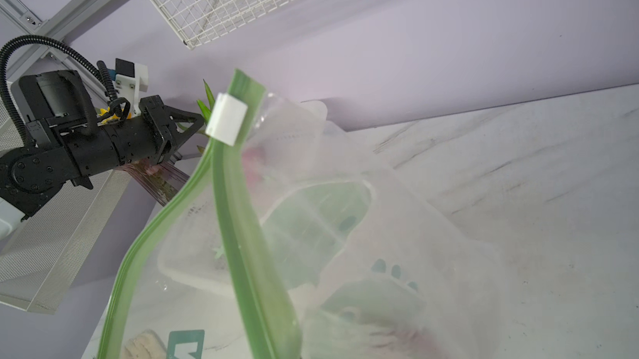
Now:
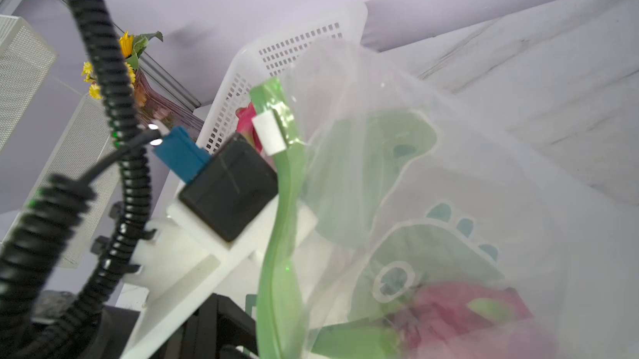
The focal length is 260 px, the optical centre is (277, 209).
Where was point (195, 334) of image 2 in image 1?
moved
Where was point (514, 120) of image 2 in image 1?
[429, 195]
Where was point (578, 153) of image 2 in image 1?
[467, 220]
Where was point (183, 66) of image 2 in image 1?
hidden
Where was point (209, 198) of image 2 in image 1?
moved
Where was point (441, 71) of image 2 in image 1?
[381, 154]
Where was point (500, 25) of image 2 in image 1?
[417, 126]
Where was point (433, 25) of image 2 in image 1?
[374, 119]
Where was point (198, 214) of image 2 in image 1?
moved
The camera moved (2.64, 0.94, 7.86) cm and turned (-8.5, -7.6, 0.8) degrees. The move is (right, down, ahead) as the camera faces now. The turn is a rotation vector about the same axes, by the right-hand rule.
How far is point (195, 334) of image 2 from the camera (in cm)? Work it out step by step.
Same point in image 1: it moved, so can't triangulate
Estimated depth ≈ 11.6 cm
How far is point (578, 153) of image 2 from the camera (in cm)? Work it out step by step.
Same point in image 1: (467, 220)
Lens distortion: small
Without the rotation = (467, 220) rotated by (8.5, 7.6, -0.8) degrees = (527, 177)
Shift in x = 527 − 578 = -51 px
Pixels from centre = 527 − 277 = 250 px
Depth = (focal length × move right − pixels from centre × move ahead) / shift = (260 × 2.64 − 250 × 7.86) / (-51) = (686.4 − 1965) / (-51) = -1278.6 / (-51) = 25.1 cm
